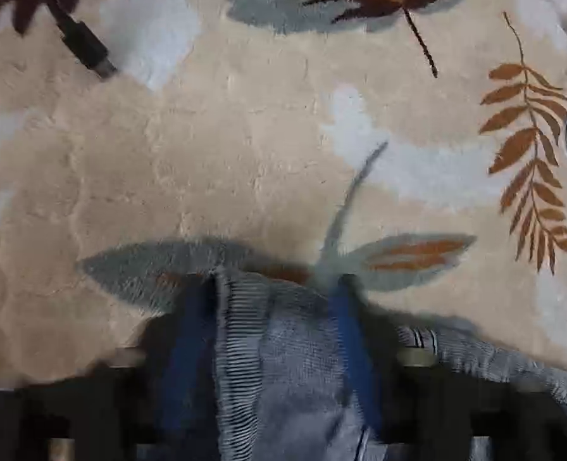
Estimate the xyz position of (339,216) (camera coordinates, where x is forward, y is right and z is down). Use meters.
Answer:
(0.153, 0.022, -0.005)

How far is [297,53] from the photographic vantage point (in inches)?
5.90

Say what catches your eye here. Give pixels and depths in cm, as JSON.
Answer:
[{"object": "pants", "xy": [285, 383], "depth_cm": 12.2}, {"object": "beige leaf-patterned blanket", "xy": [203, 129], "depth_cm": 13.4}]

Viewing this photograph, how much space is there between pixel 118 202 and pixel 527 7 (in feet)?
1.012

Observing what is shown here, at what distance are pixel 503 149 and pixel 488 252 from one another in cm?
6.2

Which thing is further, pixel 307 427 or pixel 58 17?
pixel 307 427

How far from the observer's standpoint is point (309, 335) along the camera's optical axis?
12.5 cm

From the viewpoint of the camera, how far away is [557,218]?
226 mm

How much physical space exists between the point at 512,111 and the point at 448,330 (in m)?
0.140

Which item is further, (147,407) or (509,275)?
(509,275)

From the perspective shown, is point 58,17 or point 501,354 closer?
point 58,17

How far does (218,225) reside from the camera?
135 mm

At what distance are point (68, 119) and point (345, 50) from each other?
120 mm

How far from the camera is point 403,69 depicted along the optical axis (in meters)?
0.172

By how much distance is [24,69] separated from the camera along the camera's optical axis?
0.105 metres

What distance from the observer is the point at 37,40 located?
107 millimetres

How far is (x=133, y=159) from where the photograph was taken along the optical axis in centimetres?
12.4

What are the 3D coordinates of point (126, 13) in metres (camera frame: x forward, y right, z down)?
(0.122, -0.060, -0.081)
